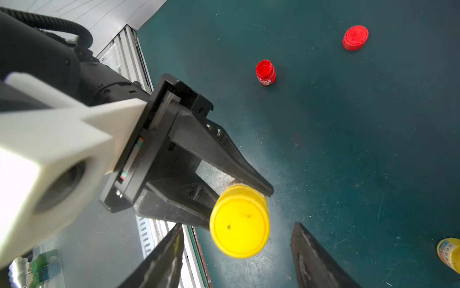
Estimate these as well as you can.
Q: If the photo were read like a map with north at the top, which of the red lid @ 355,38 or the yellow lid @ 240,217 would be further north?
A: the red lid
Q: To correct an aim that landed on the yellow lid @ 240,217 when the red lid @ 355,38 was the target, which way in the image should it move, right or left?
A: right
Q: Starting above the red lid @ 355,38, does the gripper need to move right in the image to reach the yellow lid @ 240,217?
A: no
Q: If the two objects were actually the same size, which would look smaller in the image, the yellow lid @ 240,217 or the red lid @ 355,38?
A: the red lid
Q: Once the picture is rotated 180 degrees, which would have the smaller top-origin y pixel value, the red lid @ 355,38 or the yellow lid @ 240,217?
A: the yellow lid
